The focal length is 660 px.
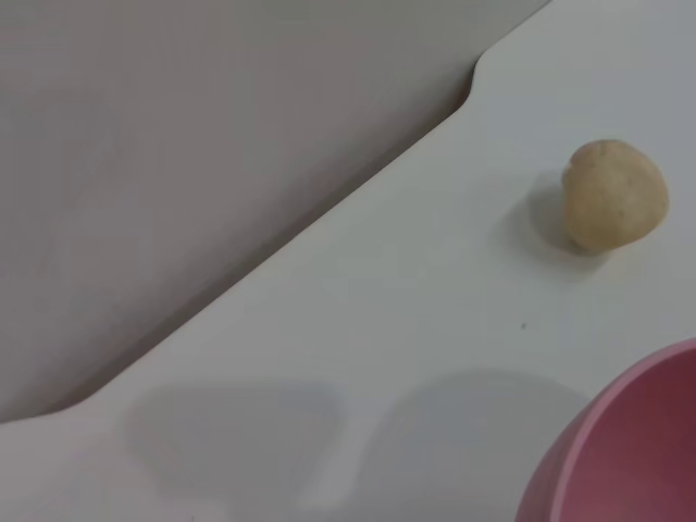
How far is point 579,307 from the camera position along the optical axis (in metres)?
0.372

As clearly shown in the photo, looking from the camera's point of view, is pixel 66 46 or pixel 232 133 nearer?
pixel 66 46

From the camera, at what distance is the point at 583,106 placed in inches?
17.90

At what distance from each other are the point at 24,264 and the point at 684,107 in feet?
1.368

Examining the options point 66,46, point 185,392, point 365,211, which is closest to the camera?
point 66,46

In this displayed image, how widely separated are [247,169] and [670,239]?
0.250 meters

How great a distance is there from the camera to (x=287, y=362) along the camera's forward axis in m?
0.357

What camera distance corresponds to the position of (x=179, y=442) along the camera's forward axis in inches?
13.21

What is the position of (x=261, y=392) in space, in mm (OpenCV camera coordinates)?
(-42, 67, 349)

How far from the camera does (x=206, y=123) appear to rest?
1.060 feet

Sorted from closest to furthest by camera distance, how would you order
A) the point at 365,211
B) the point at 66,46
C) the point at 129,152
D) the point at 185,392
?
the point at 66,46, the point at 129,152, the point at 185,392, the point at 365,211

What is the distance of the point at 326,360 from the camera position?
0.357 meters

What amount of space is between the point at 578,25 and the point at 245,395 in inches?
14.48

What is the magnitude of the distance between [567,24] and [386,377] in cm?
31.7

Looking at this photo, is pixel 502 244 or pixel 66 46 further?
pixel 502 244

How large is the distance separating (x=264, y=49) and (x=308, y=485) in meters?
0.212

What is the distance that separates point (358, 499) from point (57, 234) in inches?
7.31

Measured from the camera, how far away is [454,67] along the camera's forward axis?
1.531ft

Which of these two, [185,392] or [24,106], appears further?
[185,392]

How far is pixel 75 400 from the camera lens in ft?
1.252

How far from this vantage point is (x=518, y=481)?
12.65 inches

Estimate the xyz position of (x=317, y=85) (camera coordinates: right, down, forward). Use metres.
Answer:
(-0.013, -0.099, 0.367)

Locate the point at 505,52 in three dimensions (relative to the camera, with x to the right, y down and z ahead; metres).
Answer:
(0.119, -0.154, 0.485)
